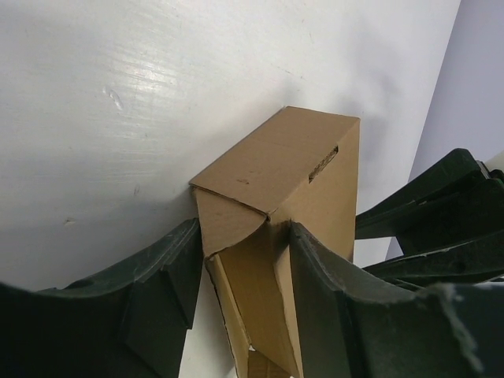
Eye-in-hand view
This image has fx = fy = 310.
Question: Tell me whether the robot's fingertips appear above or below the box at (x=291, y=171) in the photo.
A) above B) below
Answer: B)

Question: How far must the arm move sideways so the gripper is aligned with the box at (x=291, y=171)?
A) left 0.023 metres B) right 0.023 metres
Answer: B)

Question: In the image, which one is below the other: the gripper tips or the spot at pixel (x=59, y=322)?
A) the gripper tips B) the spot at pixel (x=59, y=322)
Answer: B)

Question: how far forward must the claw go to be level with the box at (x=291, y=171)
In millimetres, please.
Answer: 18 millimetres

